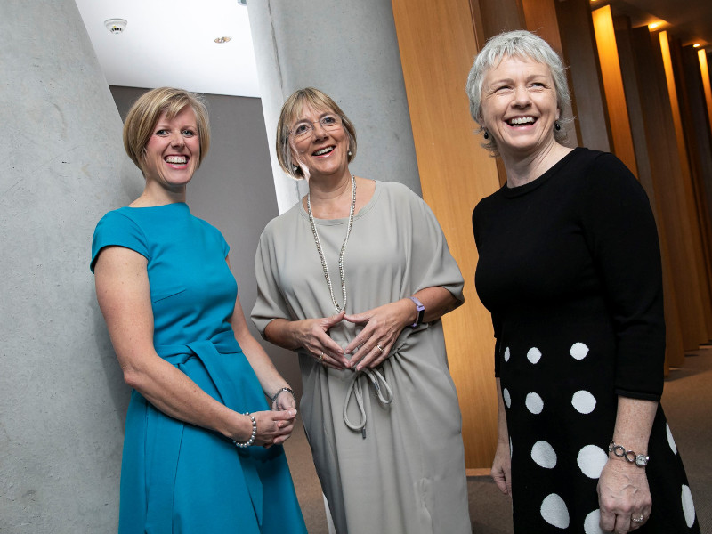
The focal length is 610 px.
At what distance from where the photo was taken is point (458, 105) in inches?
137

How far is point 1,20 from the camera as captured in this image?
163 cm

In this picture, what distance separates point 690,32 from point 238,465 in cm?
821

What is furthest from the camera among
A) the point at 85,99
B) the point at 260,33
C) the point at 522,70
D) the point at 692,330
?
the point at 692,330

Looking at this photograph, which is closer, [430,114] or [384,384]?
[384,384]

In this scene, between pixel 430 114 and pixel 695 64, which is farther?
pixel 695 64

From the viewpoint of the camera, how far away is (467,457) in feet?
12.1

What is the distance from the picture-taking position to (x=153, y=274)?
1561 mm

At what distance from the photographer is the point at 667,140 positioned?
6719mm

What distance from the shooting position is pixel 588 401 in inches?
51.0

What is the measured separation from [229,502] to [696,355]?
666cm

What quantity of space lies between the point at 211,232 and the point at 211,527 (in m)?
0.82

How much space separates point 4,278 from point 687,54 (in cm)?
880

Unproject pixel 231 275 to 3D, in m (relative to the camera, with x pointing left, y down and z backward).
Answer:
(0.37, 0.02, -1.81)

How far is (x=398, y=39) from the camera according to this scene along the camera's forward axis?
3375 mm

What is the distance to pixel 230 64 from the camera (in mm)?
6242

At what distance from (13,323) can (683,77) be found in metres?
8.23

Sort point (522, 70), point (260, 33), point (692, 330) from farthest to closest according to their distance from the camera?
point (692, 330), point (260, 33), point (522, 70)

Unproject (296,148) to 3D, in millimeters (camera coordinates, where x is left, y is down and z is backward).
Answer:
(190, -381, -1972)

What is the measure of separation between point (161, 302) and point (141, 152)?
46 centimetres

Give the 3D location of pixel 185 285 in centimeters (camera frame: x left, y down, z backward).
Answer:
(44, 5, -159)

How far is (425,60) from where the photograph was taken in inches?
136

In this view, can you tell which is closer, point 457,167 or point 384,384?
point 384,384
